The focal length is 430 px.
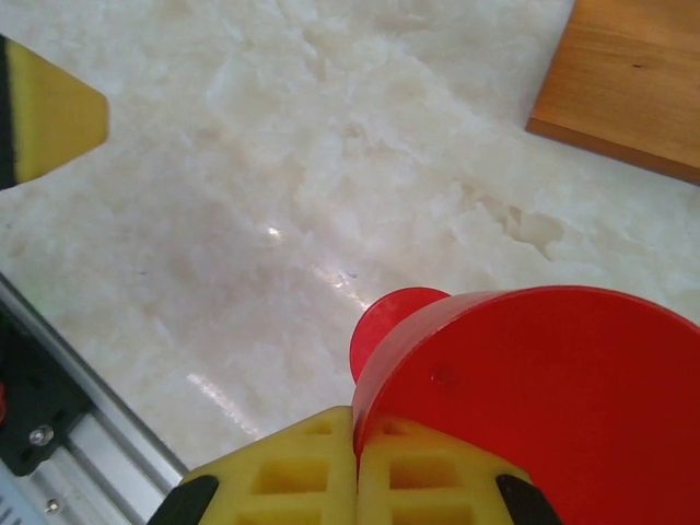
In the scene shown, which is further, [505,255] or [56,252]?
[56,252]

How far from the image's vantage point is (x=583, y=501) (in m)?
0.118

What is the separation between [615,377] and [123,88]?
40.7 cm

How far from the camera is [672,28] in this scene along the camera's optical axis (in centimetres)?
28.5

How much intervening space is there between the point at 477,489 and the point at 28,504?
0.375 meters

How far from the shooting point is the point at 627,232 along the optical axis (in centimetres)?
28.4

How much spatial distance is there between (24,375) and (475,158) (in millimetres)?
366

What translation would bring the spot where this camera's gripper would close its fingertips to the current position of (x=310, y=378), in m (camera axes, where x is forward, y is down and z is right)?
(0.201, 0.041, -0.028)

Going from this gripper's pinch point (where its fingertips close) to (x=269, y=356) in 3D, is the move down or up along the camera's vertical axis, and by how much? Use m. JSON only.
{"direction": "down", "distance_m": 0.027}

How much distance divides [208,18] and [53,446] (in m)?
0.359

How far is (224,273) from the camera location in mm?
318

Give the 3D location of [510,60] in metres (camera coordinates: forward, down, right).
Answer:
(0.319, -0.154, 0.120)

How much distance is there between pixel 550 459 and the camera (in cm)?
12.3

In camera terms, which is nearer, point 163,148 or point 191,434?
point 191,434

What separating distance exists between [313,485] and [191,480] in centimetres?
2.0

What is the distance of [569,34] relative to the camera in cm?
29.5

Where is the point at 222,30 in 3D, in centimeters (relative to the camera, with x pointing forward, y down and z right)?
(36.1, -20.0, -10.8)

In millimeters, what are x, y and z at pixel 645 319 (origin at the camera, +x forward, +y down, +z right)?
(98, 12, 68)

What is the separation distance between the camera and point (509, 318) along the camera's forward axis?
0.375 feet

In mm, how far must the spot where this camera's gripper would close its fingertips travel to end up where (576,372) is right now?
65

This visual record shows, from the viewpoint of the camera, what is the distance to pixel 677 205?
28.3 cm

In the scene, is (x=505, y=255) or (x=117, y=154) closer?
(x=505, y=255)

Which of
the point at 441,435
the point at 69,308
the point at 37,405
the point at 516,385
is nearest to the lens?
the point at 441,435

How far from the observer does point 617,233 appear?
0.285m

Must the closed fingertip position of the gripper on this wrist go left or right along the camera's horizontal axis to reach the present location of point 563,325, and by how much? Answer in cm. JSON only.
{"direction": "right", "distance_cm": 5.5}

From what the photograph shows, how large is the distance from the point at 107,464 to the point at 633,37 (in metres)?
0.469

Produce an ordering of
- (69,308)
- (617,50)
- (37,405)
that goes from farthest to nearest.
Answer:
(69,308), (37,405), (617,50)
